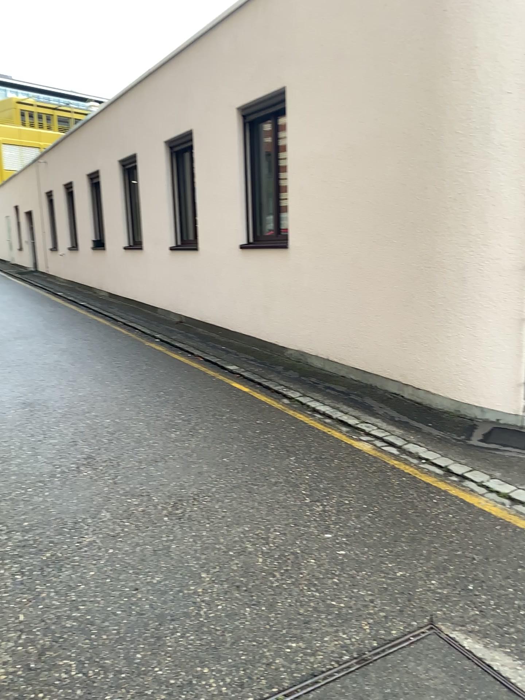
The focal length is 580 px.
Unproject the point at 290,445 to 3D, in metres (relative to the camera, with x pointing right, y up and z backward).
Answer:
(0.21, -0.77, -4.31)

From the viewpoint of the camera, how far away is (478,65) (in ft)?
14.4

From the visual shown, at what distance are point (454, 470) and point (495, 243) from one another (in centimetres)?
181

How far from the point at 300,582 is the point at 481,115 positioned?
365 centimetres

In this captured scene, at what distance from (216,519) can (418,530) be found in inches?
42.9

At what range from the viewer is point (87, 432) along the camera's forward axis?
14.6 ft

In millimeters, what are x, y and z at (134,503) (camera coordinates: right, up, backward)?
(-733, -925, -3344)

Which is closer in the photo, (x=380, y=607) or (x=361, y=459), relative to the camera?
(x=380, y=607)

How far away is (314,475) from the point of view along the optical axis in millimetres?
3791

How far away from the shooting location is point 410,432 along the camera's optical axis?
15.0ft

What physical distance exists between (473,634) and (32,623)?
1.75 metres

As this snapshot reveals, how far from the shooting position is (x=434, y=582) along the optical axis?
8.65 ft

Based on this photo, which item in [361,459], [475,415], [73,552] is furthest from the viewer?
[475,415]

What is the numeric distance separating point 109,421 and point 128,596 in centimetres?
235

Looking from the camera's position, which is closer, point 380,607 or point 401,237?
point 380,607

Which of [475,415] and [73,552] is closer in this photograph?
[73,552]

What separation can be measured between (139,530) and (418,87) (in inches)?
157

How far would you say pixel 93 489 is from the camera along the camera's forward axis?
3.51 metres

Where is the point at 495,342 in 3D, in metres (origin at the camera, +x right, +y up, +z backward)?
(1.84, 0.00, -4.59)

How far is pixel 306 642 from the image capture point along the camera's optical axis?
223cm

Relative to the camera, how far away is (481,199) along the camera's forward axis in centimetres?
451

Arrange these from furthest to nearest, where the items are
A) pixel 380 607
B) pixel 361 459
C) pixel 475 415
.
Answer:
1. pixel 475 415
2. pixel 361 459
3. pixel 380 607

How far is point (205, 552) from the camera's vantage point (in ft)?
9.35
